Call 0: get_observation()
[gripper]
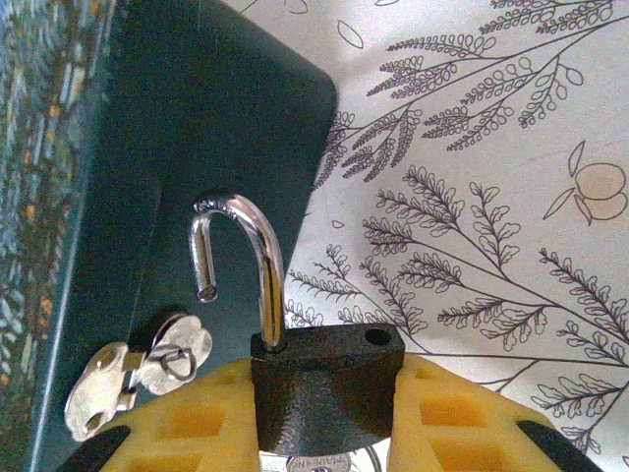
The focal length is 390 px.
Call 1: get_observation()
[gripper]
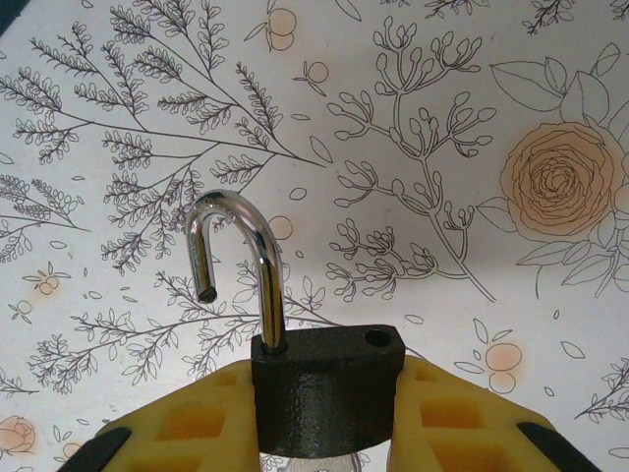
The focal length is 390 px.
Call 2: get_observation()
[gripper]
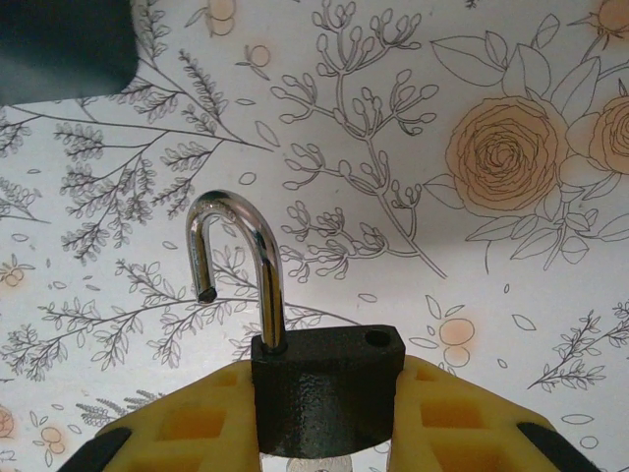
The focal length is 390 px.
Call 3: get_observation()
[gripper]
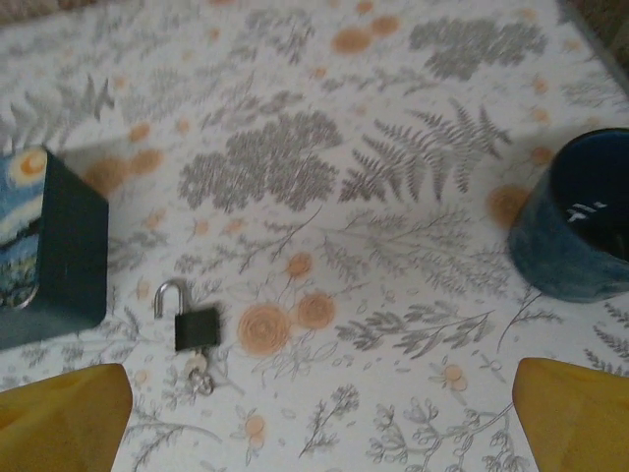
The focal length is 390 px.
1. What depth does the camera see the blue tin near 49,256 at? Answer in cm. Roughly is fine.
25 cm.
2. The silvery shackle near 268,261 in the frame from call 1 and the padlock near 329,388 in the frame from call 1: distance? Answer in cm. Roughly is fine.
3 cm.
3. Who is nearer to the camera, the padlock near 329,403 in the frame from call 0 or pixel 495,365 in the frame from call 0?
The padlock near 329,403 in the frame from call 0.
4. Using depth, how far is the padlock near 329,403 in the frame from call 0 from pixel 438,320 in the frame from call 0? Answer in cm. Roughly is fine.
4 cm.
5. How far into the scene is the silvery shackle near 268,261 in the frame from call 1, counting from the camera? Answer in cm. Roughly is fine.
8 cm.
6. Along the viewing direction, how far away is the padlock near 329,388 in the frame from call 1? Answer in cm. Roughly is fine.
8 cm.
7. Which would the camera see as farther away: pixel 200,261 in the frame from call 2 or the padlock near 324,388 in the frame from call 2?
Pixel 200,261 in the frame from call 2.
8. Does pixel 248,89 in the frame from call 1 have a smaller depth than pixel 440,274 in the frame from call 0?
No.
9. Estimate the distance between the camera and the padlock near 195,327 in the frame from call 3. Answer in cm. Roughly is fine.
28 cm.
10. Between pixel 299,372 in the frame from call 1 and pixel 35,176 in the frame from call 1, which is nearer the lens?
Pixel 299,372 in the frame from call 1.
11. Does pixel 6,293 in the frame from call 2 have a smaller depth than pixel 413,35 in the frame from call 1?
No.
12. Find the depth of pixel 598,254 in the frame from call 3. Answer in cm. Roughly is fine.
19 cm.
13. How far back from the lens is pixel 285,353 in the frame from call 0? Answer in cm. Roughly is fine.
8 cm.
